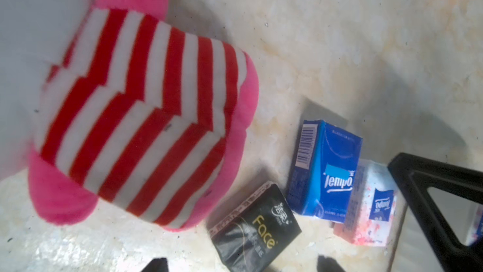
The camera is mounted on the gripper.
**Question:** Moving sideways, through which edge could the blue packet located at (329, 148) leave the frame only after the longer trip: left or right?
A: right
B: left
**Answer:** B: left

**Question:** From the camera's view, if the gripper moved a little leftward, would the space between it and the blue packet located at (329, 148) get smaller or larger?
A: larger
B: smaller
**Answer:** A: larger

